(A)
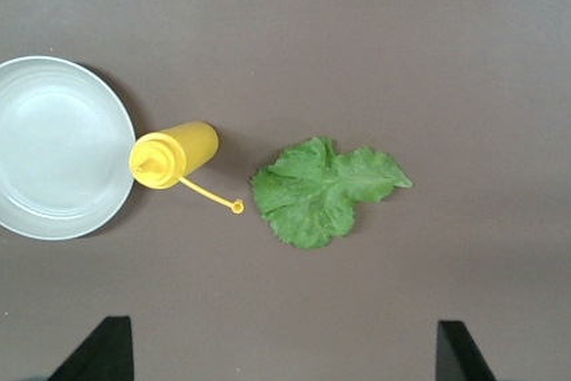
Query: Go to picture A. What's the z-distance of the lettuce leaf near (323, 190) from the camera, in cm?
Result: 55.9 cm
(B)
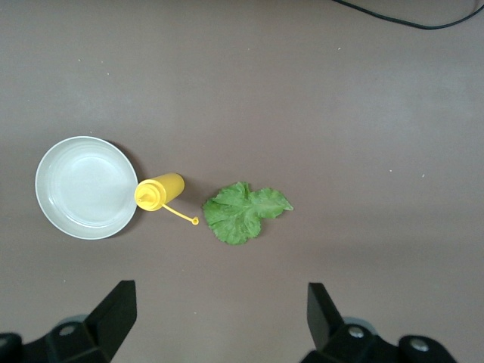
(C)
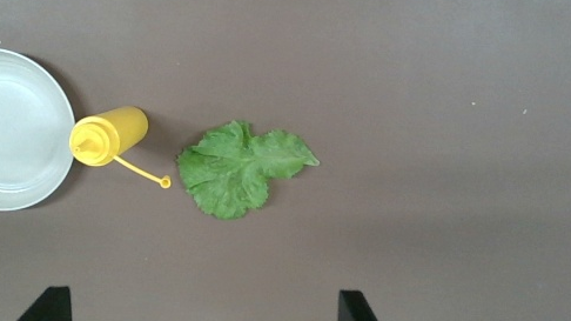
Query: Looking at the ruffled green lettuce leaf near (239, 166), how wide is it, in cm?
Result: 14.1 cm
